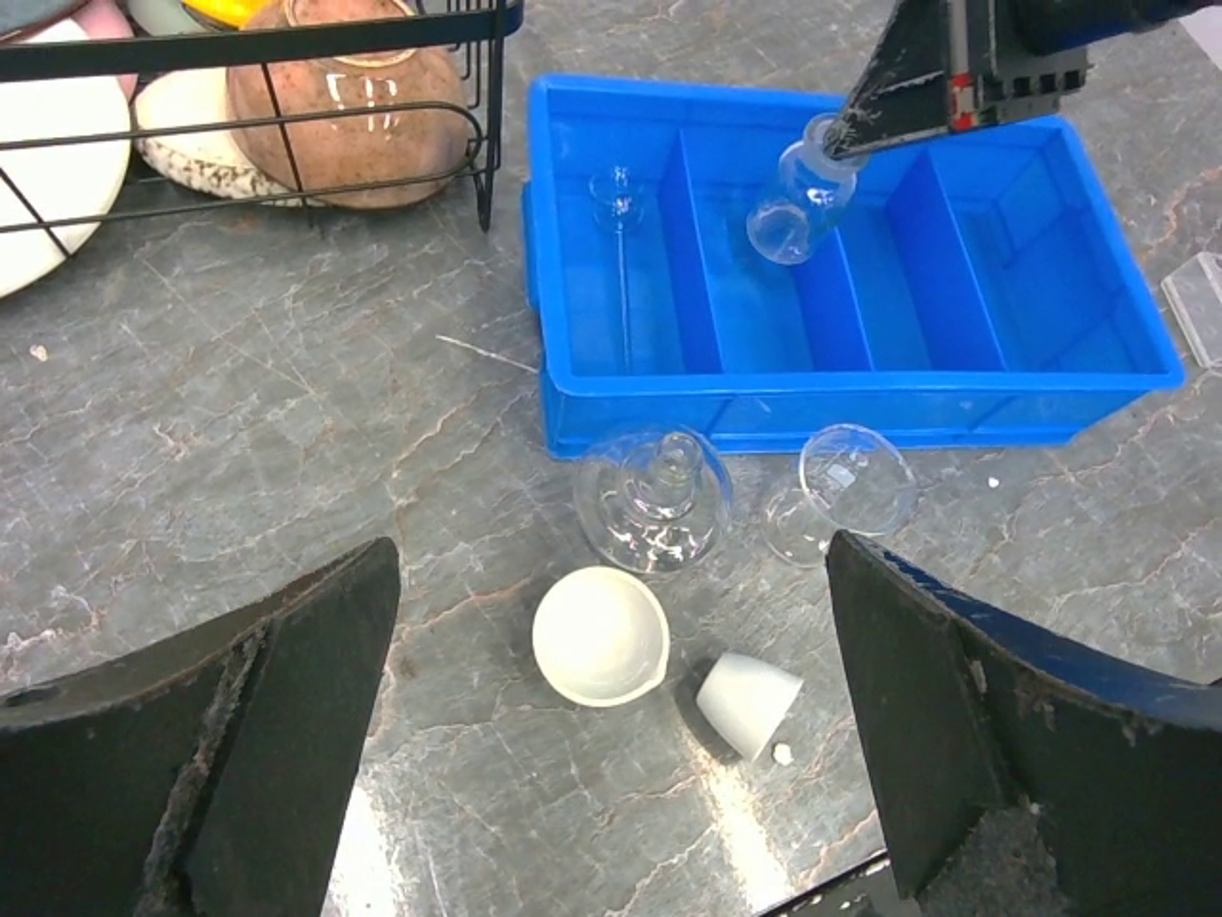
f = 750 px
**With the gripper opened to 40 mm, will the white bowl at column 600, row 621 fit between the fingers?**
no

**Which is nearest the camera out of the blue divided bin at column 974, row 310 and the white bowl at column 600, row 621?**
the white bowl

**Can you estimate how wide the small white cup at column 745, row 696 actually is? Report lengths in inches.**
approximately 1.5 in

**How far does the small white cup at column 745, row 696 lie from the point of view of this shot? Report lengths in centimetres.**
approximately 33.9 cm

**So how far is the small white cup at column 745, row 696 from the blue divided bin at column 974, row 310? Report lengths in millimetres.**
approximately 262 mm

